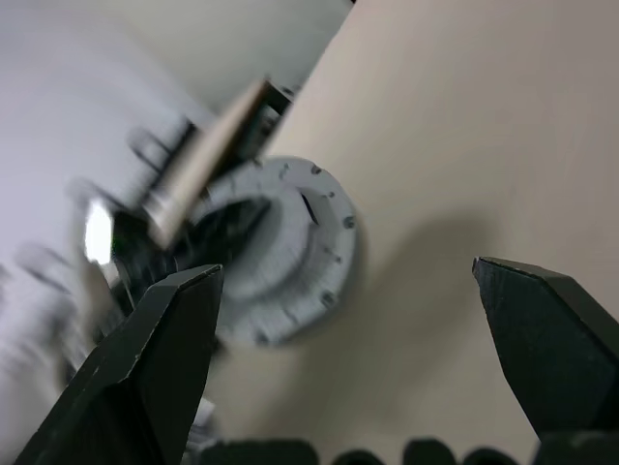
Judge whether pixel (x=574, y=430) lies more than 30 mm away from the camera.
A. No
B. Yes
B. Yes
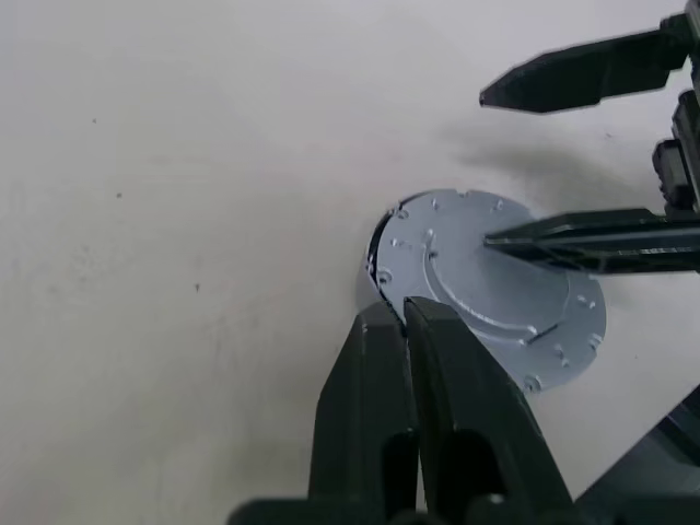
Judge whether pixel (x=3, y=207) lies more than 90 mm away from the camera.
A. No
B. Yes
B. Yes
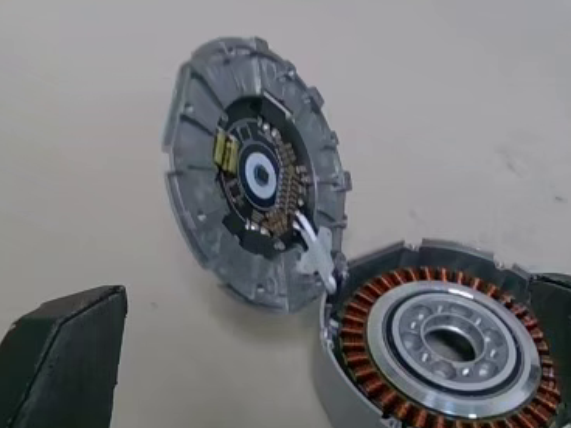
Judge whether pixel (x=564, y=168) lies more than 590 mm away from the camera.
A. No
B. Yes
A. No
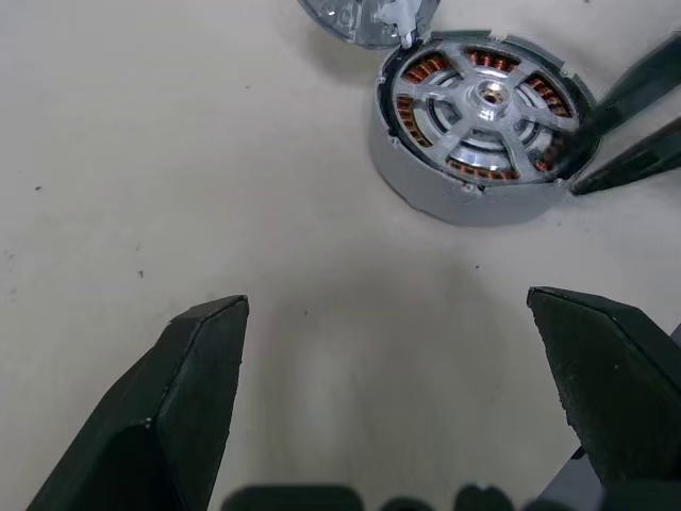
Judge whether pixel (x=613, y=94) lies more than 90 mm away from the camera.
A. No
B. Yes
B. Yes
